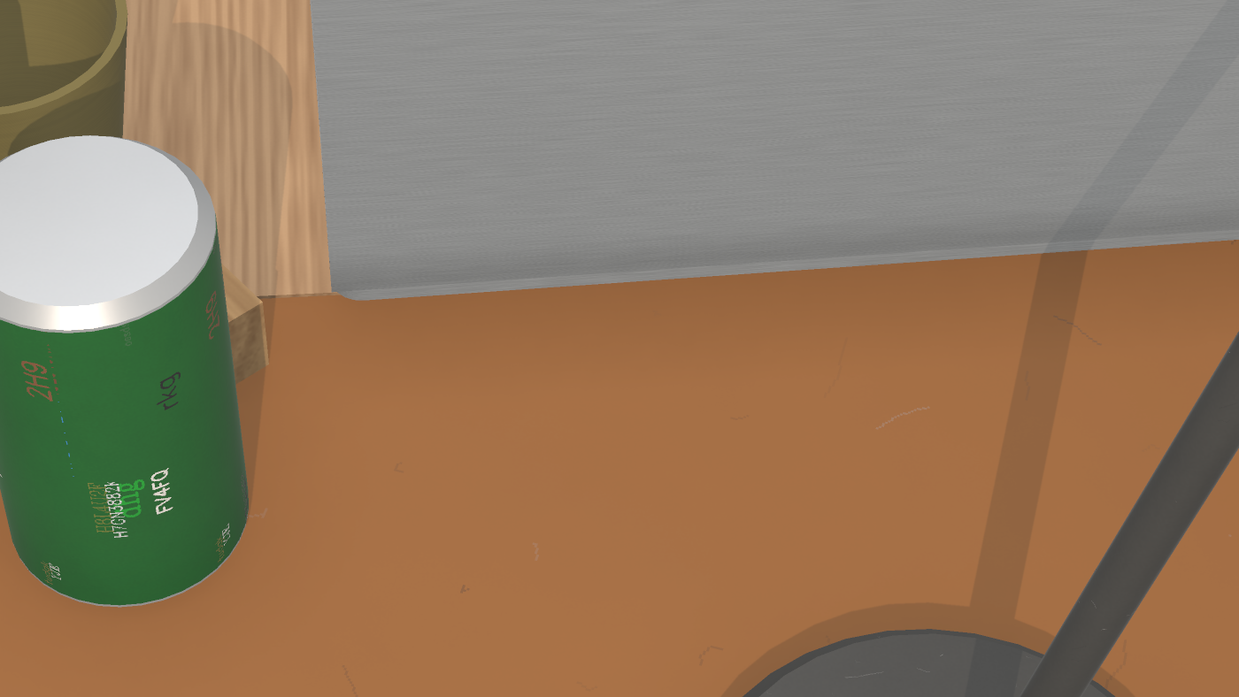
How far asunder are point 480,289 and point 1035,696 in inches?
9.98

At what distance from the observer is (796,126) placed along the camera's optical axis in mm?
689

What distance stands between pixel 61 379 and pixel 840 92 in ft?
0.69

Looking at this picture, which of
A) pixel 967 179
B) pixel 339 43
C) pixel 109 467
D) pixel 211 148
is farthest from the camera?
pixel 211 148

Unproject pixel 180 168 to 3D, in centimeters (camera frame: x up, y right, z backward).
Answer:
(4.5, -11.0, -65.0)

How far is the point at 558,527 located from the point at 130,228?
0.16 metres

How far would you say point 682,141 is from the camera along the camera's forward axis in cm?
69.0

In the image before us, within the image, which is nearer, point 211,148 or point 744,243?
point 744,243

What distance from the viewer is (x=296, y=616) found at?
71.0 centimetres

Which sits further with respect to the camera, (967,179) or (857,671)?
(967,179)

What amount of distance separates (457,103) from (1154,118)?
0.20 meters

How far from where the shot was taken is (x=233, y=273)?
790mm

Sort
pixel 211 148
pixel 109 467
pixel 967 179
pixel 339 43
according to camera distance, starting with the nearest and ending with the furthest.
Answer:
pixel 339 43 < pixel 109 467 < pixel 967 179 < pixel 211 148

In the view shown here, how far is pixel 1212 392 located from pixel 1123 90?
189 mm

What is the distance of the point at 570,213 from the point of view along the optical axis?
28.88 inches

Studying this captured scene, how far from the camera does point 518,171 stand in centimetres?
69.8

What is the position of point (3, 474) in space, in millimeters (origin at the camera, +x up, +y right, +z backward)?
(-33, -162, -683)

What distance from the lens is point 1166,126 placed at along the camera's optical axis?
0.72 meters

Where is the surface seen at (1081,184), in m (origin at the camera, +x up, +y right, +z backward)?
(0.048, 0.134, -0.754)

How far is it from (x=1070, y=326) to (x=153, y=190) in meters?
0.29

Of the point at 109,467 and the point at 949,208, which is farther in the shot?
the point at 949,208

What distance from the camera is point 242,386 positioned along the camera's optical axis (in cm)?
76.3

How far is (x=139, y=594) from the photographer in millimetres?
702
